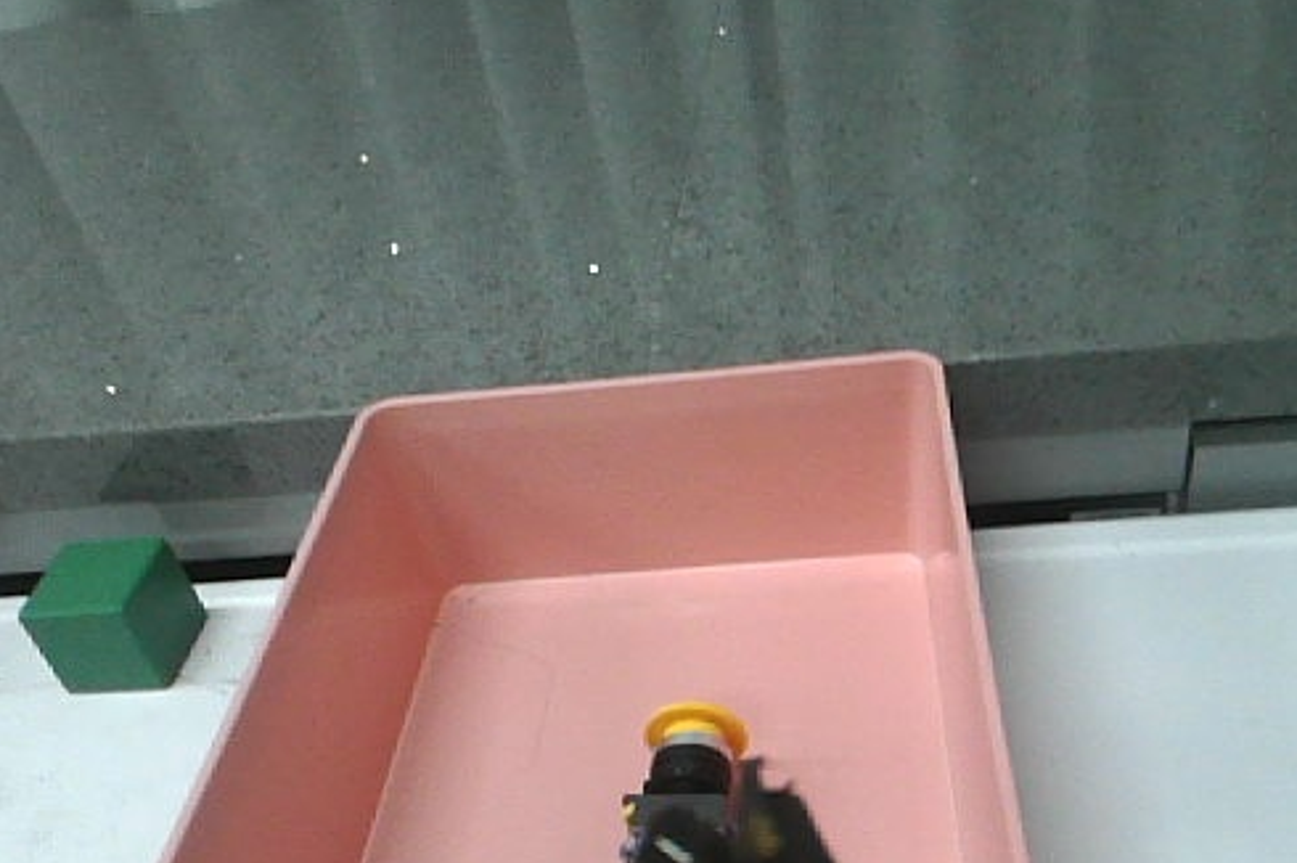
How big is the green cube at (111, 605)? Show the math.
True size ≈ 6.5 cm
Edge pixels: (108, 542), (116, 690)
Apparent size = √((116 - 108)² + (690 - 542)²) = 148 px
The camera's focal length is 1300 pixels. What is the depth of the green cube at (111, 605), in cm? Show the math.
Distance = focal length × true size / apparent size = 1300 × 6.5 / 148 = 57.1 cm
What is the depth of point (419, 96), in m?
0.845
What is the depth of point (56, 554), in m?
0.626
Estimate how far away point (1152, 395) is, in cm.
53.3
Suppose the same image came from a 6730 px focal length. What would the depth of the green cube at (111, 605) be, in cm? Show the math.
Distance = focal length × true size / apparent size = 6730 × 6.5 / 148 = 295.6 cm
